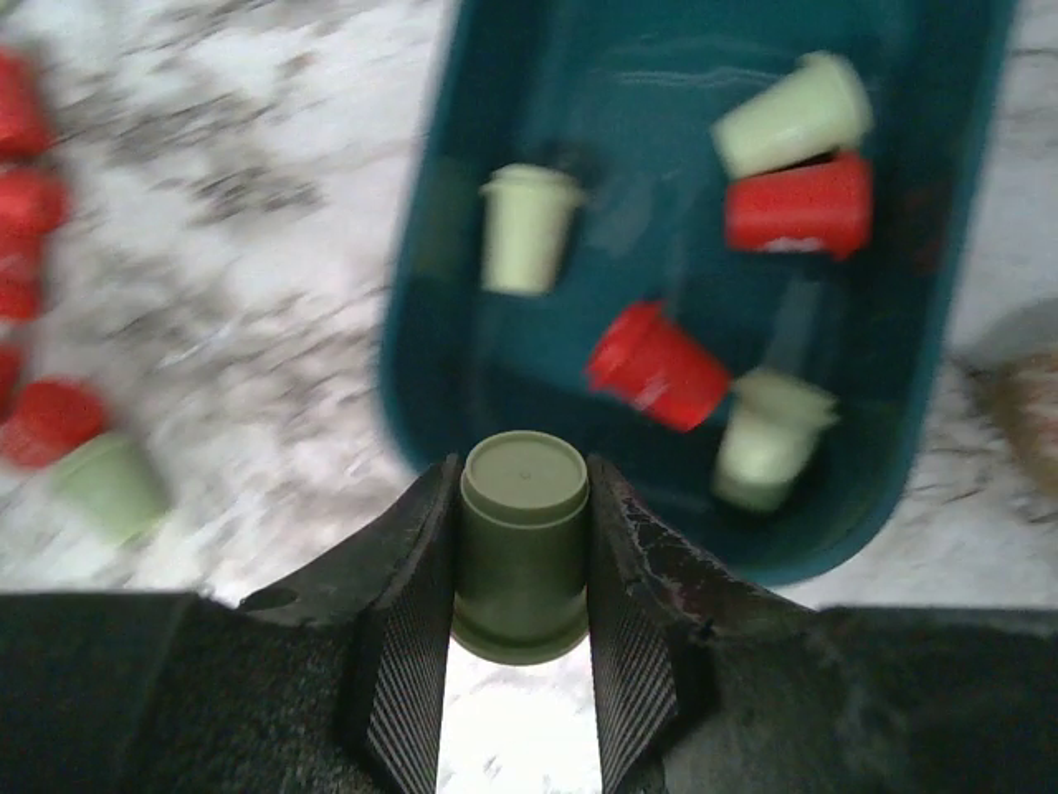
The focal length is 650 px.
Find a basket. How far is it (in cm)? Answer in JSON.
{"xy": [415, 381], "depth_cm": 22.6}
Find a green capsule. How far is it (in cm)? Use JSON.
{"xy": [524, 536], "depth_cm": 11.3}
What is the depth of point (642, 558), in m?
0.089
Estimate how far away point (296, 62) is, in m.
0.299
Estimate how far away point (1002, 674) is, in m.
0.031
